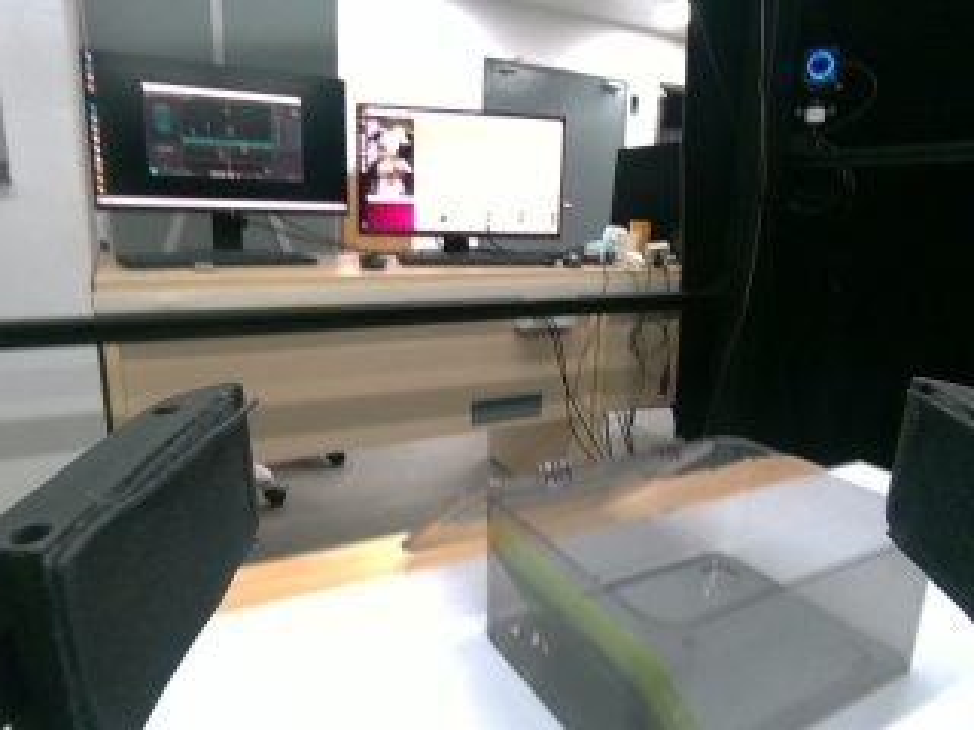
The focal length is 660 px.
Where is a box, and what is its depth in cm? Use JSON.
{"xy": [658, 637], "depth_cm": 28.0}
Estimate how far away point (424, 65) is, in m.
3.964
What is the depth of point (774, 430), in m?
1.691
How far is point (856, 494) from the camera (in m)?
0.427
